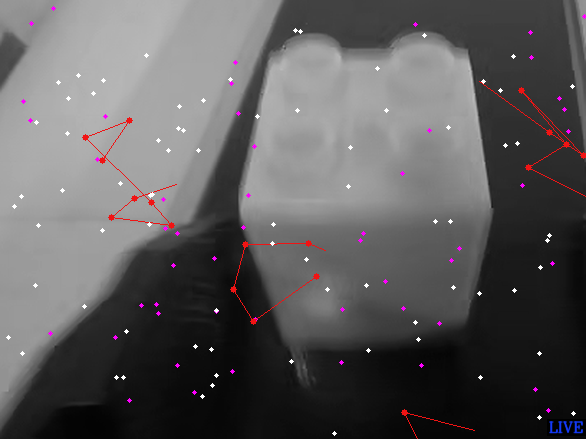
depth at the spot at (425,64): 78 millimeters
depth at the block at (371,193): 71 millimeters
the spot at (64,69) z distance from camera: 284 millimeters
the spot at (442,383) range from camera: 86 millimeters
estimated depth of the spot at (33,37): 306 millimeters
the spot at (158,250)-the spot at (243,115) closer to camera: the spot at (158,250)
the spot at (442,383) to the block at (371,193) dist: 34 millimeters
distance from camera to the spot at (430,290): 80 millimeters
